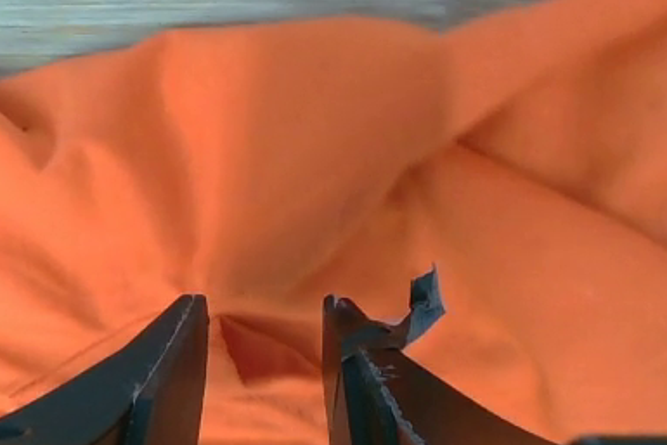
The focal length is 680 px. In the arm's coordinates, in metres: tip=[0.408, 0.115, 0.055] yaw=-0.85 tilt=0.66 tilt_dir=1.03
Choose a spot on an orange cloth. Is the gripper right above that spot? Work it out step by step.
Orange cloth: pixel (602, 154)
Spot straight below the gripper: (280, 285)
Offset right in the picture ~ 0.071 m
Offset up in the picture ~ 0.035 m
Picture right, in the arm's axes = (cos(yaw), sin(yaw)) = (cos(-0.85), sin(-0.85)) = (0.660, -0.751)
Picture up, in the arm's axes = (-sin(yaw), cos(yaw)) = (0.751, 0.660)
Move = offset right * picture right + offset up * picture up = 0.071 * (0.660, -0.751) + 0.035 * (0.751, 0.660) = (0.073, -0.030) m
Goal = tip + move = (0.408, 0.115) + (0.073, -0.030) = (0.481, 0.085) m
Length of the move = sqrt(0.073**2 + (-0.030)**2) = 0.079 m
Lined up (within 0.02 m)? 0.079 >= 0.02, so no
